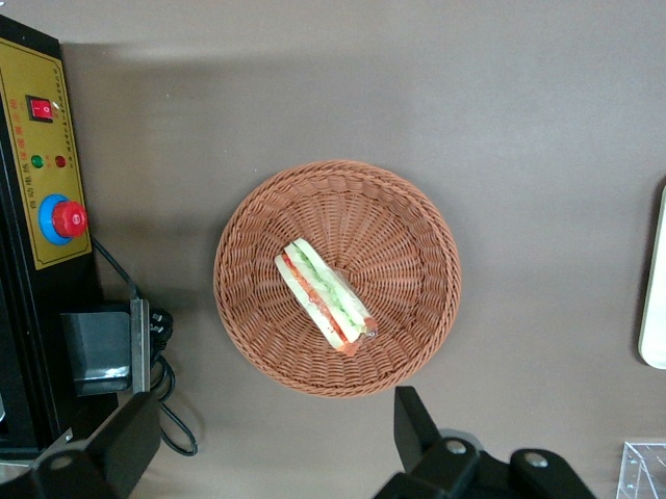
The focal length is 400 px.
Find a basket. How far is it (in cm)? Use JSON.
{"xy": [416, 218], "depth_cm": 47.7}
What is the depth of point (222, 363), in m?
0.569
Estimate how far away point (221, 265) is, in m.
0.478
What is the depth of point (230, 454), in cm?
60.2
